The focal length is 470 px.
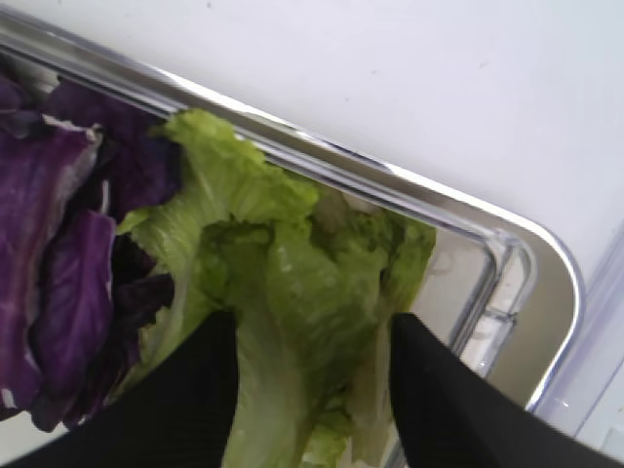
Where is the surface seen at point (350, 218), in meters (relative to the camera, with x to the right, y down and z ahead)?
(0.011, 0.000, 0.146)

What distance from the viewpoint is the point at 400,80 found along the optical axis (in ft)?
0.525

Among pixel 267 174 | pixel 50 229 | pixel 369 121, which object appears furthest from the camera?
pixel 369 121

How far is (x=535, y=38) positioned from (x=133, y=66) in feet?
0.431

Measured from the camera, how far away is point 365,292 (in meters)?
0.131

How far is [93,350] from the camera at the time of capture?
15.5 centimetres

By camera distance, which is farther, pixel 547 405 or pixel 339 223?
pixel 547 405

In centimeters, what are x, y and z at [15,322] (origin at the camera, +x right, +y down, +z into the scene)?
(-9.2, 3.2, 14.8)

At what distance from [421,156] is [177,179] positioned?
81mm

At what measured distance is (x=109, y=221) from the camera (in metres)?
0.150

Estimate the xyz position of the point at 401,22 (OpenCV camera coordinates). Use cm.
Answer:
(2.8, -6.4, 15.6)

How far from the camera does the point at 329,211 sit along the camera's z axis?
0.138m

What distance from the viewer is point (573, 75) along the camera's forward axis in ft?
0.508

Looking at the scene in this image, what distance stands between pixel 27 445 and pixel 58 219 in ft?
0.410

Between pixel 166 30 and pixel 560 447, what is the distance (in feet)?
0.525

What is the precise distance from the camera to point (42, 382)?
6.18 inches

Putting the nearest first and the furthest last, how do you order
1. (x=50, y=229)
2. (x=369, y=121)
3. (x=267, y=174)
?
1. (x=267, y=174)
2. (x=50, y=229)
3. (x=369, y=121)

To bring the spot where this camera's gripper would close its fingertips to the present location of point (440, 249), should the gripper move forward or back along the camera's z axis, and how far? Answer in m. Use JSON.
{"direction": "forward", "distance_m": 0.046}

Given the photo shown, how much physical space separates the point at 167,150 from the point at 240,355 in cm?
6.4

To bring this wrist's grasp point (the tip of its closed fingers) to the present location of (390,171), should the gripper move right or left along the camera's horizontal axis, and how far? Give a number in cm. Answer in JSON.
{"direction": "right", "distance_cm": 2.5}

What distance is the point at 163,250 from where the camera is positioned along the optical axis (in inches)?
5.95

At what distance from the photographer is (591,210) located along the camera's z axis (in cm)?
16.4

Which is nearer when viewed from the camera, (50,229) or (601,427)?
(50,229)

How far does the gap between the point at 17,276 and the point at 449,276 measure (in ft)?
0.455

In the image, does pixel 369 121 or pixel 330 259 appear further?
pixel 369 121

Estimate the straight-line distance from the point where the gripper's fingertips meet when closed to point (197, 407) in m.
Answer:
0.037

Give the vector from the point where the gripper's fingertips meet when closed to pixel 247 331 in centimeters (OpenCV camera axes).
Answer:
(-1.8, -0.3, 0.9)
